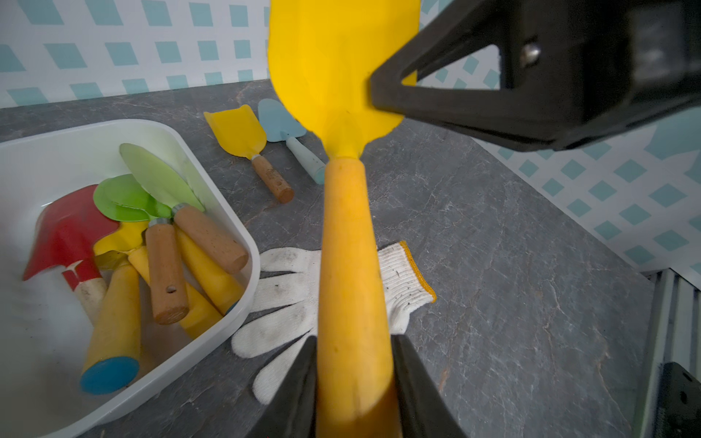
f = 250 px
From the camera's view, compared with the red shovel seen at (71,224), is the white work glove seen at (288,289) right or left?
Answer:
right
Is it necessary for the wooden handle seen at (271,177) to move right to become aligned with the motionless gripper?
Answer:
yes
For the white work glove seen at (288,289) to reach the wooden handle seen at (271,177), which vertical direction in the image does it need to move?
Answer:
up
